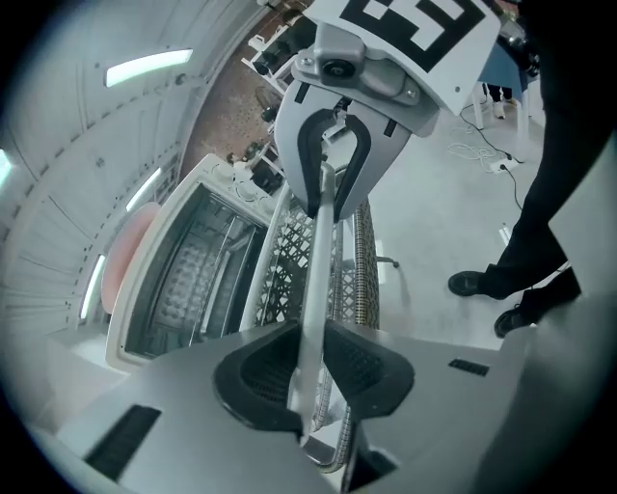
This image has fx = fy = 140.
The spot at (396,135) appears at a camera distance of 3.2in.
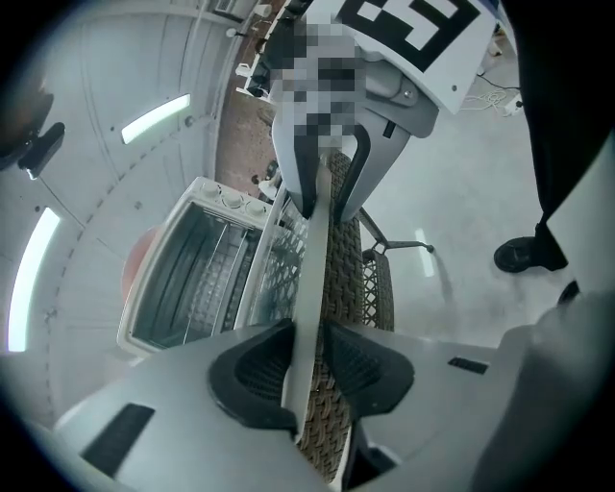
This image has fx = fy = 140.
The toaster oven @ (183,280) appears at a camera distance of 14.1in.
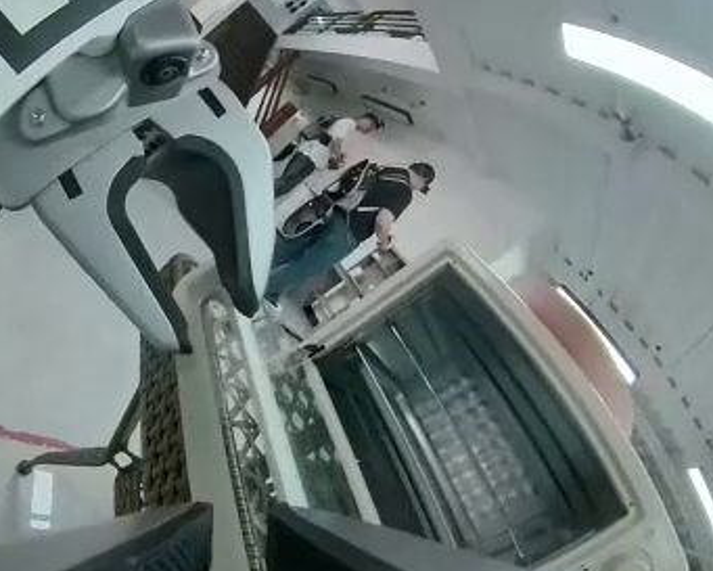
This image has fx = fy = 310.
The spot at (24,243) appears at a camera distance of 29.0in.
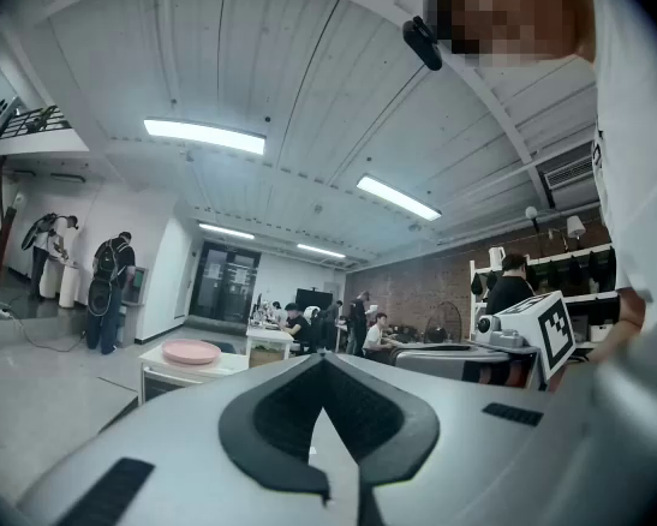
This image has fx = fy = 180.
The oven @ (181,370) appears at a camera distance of 18.9in.
